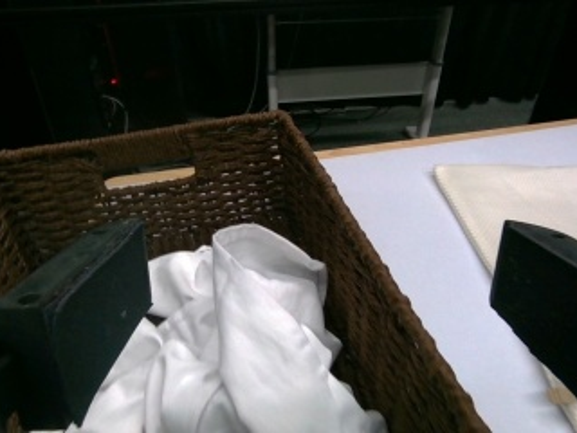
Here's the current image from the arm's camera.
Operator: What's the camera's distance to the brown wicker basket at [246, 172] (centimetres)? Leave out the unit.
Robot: 38.0
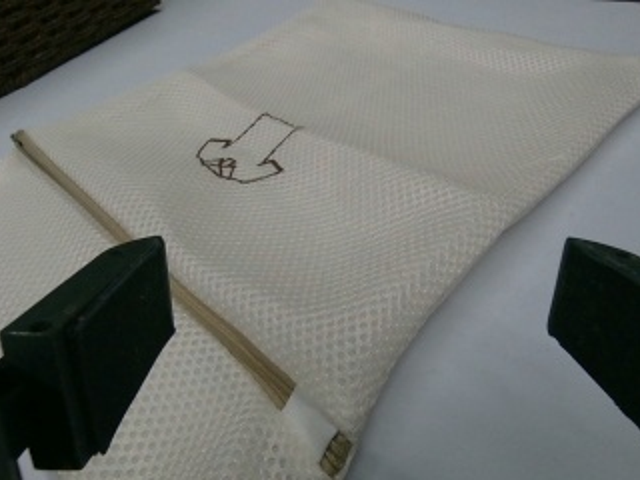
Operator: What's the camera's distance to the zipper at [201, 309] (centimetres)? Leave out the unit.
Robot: 17.8
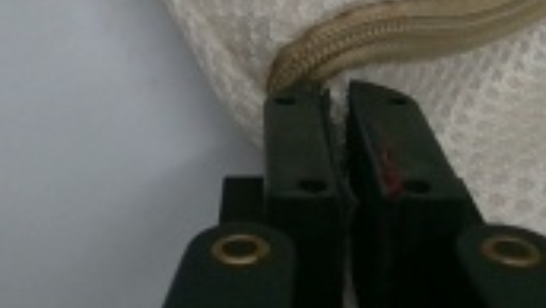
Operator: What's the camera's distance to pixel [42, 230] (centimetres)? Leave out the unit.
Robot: 12.0
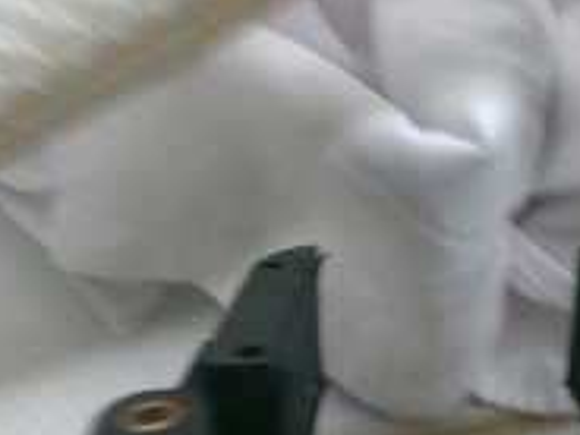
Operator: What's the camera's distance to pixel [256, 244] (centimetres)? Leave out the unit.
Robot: 16.1
